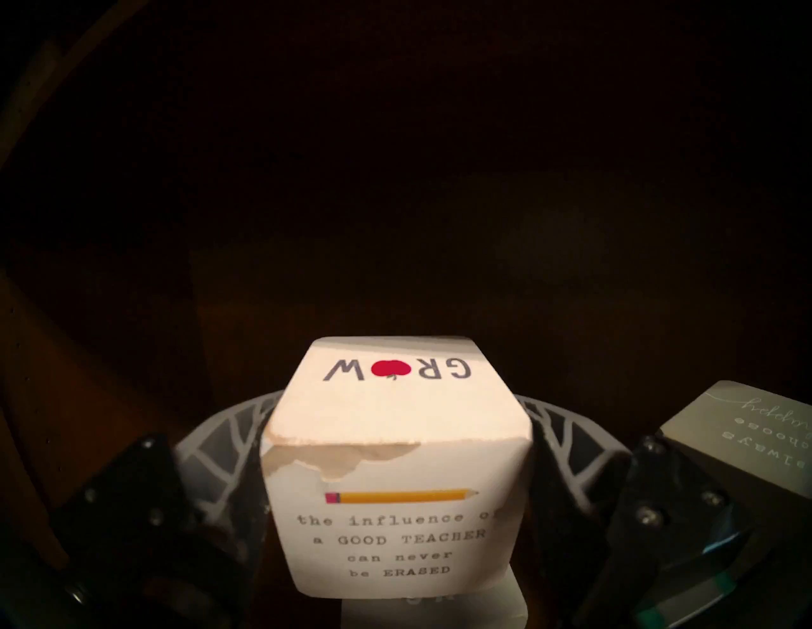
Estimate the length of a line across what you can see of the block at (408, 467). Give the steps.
True span ~ 7.0 cm
Opposite edges: (262, 468), (529, 467)
Apparent span = sqrt((529 - 262)**2 + (468 - 467)**2) = 267 px
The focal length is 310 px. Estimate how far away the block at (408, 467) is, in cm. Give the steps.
Distance from the camera = focal length * true span / apparent span = 310 * 7.0 / 267 = 8.1 cm
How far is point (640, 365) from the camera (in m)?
0.30
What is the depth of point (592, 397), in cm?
31.6
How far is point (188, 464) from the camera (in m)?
0.06
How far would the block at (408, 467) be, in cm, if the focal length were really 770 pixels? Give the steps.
Distance from the camera = focal length * true span / apparent span = 770 * 7.0 / 267 = 20.2 cm
